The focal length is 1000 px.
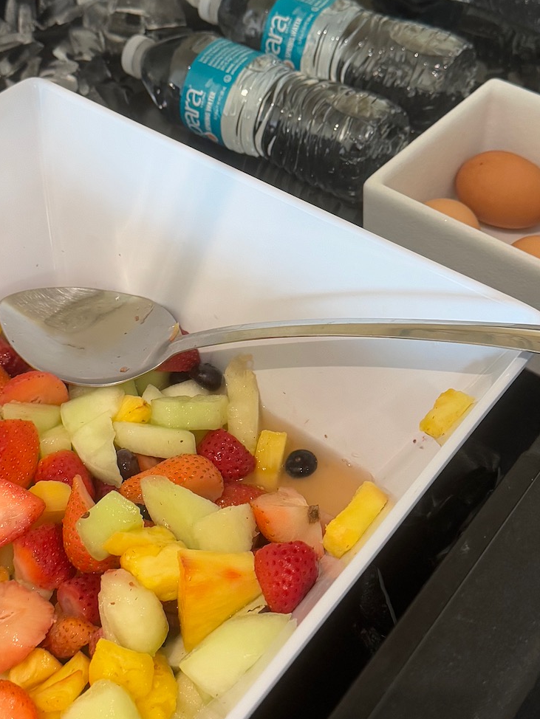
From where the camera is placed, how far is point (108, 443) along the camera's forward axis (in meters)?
0.69

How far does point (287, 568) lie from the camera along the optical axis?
58 cm

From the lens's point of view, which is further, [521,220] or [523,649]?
[521,220]

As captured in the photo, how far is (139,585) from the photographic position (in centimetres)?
59

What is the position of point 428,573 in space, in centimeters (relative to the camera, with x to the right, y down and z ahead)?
(10, 13, 65)

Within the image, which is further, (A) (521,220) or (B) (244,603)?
(A) (521,220)

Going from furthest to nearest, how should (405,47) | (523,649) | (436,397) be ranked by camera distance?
(405,47) > (436,397) > (523,649)

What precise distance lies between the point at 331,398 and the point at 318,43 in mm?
436

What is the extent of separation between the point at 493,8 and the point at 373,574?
0.75m

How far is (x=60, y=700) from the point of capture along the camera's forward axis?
1.83 ft

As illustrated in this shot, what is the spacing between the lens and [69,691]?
1.84 feet

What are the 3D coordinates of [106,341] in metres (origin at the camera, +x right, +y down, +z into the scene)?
(-0.12, -0.01, 0.74)

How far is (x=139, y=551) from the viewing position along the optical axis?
599 millimetres

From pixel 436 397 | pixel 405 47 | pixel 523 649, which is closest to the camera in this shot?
pixel 523 649

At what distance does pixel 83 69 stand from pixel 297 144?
9.7 inches

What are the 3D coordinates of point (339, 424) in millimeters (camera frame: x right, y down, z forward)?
(49, 46, 718)

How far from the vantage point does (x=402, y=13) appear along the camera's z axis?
1.10 metres

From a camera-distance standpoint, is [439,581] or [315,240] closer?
[439,581]

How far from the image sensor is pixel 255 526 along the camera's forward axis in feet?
2.10

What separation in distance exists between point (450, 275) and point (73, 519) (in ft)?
0.93

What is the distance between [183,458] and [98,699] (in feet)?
0.57

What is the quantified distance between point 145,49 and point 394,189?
33cm

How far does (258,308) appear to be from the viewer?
750mm
